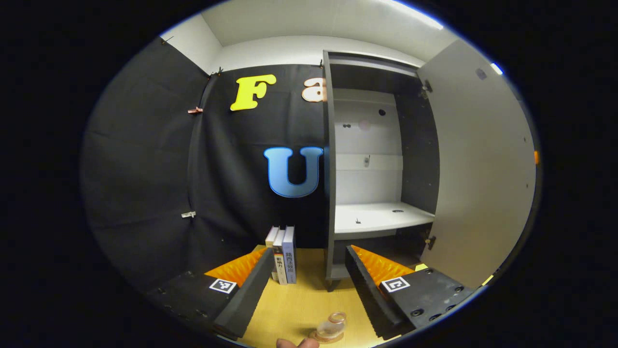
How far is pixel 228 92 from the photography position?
0.796 meters

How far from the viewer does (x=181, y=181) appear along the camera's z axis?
2.209 feet

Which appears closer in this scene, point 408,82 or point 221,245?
point 408,82

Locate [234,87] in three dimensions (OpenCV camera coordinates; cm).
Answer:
(-48.8, -66.5, 79.7)

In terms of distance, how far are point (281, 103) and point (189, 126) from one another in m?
0.605

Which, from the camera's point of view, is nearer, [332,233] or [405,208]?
[332,233]

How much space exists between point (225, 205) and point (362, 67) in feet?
3.364

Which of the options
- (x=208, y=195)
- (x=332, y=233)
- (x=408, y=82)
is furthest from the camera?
(x=208, y=195)

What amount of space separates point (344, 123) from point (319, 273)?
76.6 cm

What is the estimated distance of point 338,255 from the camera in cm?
51.1

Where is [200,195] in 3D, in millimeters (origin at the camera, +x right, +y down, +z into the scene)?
(-648, 139, 772)

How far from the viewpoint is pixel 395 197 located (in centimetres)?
62.8

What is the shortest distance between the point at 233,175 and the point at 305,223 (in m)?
0.507

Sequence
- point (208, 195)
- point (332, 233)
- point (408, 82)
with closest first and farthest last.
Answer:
point (332, 233) → point (408, 82) → point (208, 195)

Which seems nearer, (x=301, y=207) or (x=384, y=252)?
(x=384, y=252)

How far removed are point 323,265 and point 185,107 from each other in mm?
1263

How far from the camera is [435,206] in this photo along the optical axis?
36.1 centimetres

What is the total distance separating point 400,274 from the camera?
74mm

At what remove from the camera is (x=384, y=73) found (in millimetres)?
405

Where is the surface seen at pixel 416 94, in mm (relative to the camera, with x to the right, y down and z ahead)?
(436, -364, 413)

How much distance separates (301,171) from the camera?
32.44 inches

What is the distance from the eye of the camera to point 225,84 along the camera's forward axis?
79.0cm

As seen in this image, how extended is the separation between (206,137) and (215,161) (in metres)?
0.191
